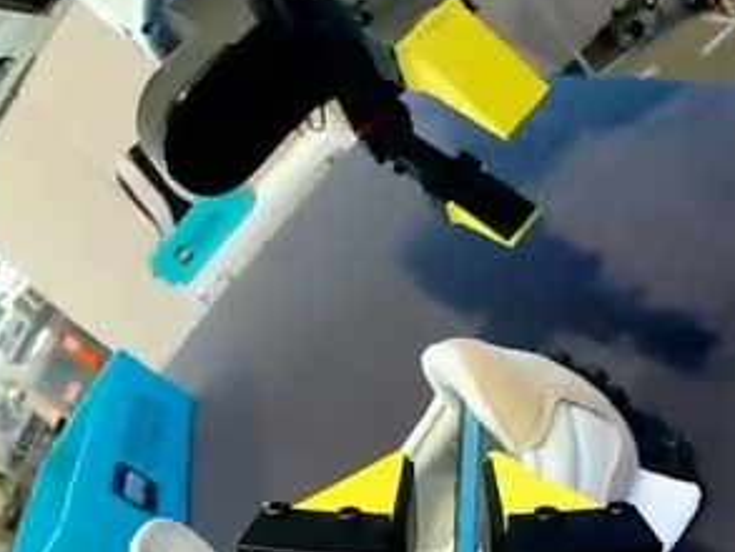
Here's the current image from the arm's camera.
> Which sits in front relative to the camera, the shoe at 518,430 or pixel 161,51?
the shoe at 518,430
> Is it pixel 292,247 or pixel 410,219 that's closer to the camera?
pixel 410,219
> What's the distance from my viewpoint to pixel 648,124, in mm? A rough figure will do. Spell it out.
three hundred fifty-five millimetres
